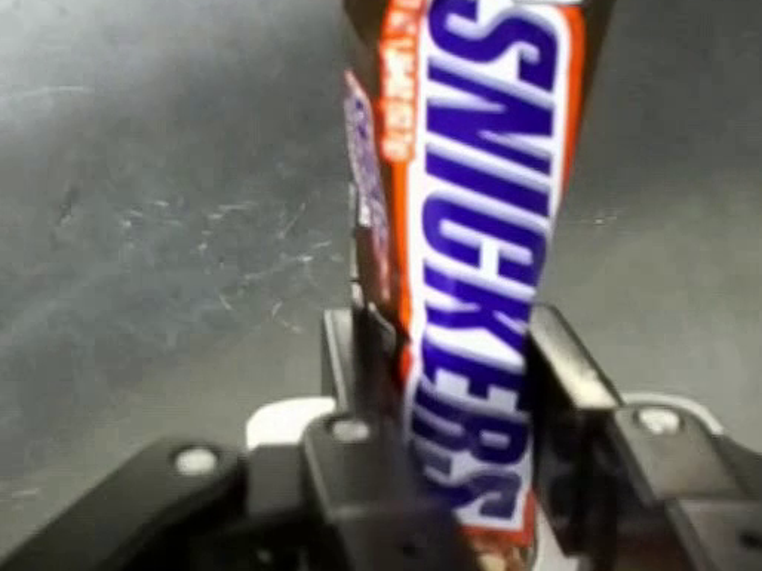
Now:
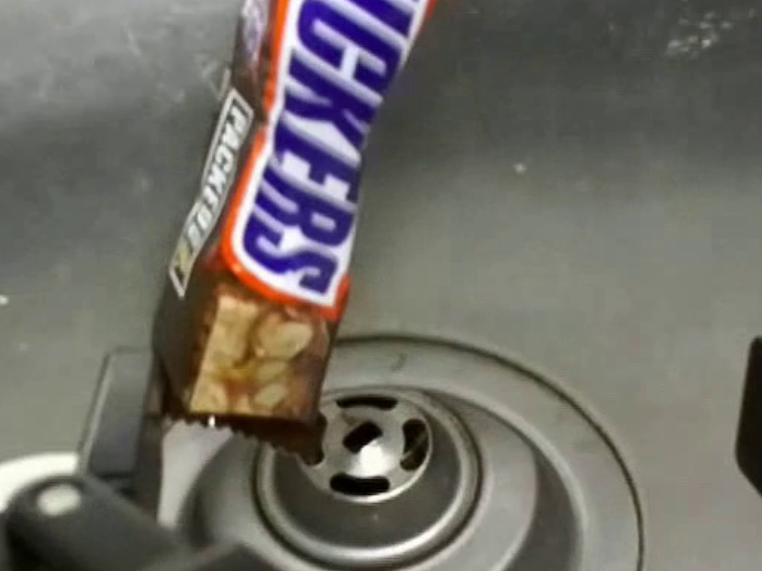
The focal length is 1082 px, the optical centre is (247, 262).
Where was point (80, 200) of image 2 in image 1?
[207, 402]
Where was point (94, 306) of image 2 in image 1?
hidden
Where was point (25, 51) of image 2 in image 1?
[156, 318]
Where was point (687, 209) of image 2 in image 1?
[618, 333]
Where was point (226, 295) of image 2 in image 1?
hidden
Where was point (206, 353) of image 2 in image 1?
hidden
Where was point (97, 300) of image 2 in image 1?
hidden
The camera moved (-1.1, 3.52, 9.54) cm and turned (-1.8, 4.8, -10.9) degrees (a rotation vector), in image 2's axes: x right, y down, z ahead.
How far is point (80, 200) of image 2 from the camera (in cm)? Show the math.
In image 1: (207, 402)
Lens distortion: small
With the camera's turn undone = (207, 402) rotated by (1.8, -4.8, 10.9) degrees = (94, 350)
Disparity in y = 350 − 200 = 150 px
Pixels from centre = 350 − 262 = 88 px
Depth = (focal length × move down − pixels from centre × move ahead) / disparity = (1082 × 3.52 − 88 × 9.54) / 150 = (3808.64 − 839.52) / 150 = 2969.12 / 150 = 19.8 cm
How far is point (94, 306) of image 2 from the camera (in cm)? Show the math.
In image 1: hidden, so can't triangulate
Depth ≈ 20.7 cm
